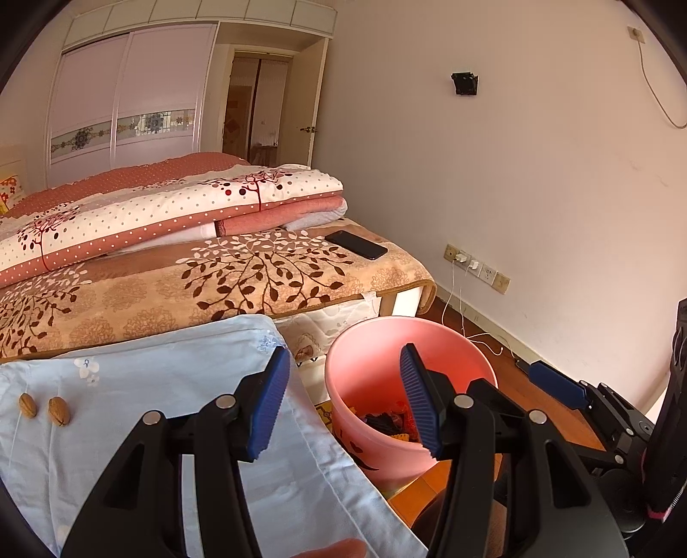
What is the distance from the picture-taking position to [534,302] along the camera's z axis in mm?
1024

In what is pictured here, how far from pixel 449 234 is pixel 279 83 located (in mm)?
3067

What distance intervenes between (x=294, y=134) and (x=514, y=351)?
2.871m

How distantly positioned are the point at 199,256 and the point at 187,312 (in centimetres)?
16.5

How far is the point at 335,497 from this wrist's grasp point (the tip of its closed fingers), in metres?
0.159

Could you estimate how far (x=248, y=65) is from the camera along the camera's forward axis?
2.342 meters

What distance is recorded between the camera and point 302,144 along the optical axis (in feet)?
8.106

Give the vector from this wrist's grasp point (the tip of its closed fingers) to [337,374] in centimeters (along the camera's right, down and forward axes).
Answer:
(-0.9, 8.4, 20.0)

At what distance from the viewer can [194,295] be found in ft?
1.340

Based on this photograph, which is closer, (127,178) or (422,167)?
(127,178)

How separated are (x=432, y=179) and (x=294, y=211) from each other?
106.1cm

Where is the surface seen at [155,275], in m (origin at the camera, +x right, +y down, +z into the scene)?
(-0.371, -0.014, 0.422)

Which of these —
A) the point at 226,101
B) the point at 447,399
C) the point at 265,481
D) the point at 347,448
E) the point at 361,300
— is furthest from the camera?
the point at 226,101

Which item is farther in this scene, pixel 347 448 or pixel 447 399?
pixel 347 448

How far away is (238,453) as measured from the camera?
0.062 m

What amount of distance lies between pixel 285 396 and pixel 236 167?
1175mm

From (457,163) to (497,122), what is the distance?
34.3cm

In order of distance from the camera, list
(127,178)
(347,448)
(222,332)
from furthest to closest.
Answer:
(127,178) → (222,332) → (347,448)

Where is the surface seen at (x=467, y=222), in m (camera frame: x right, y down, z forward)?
(0.654, -0.324, 1.276)

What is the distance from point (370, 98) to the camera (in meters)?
1.658

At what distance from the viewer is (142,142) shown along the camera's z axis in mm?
1592

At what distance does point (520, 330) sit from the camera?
43.18 inches

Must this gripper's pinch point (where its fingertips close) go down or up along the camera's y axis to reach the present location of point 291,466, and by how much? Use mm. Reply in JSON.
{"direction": "down", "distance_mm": 142}

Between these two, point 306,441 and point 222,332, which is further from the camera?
point 222,332

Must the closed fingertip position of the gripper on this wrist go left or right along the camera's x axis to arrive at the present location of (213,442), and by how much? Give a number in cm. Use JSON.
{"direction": "left", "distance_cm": 3.8}

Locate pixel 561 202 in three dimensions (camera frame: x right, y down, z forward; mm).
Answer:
(964, -356, 836)

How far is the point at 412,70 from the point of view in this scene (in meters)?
1.268
